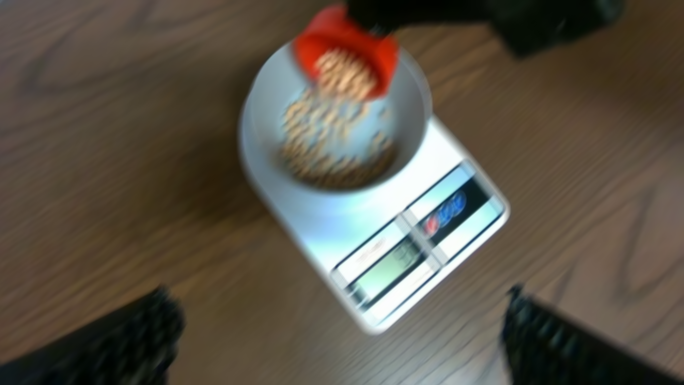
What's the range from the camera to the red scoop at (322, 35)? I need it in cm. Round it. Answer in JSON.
{"value_cm": 20}

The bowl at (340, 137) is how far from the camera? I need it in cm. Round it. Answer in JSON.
{"value_cm": 27}

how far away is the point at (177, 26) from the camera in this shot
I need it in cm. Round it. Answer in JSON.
{"value_cm": 34}

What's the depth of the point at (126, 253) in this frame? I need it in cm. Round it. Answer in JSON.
{"value_cm": 28}

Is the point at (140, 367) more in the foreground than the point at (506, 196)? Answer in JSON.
{"value": true}

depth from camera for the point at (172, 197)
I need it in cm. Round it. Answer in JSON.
{"value_cm": 29}

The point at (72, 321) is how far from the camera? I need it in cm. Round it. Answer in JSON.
{"value_cm": 27}

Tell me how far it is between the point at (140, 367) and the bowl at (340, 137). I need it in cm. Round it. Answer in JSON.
{"value_cm": 21}

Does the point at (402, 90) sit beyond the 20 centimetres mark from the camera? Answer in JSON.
{"value": true}

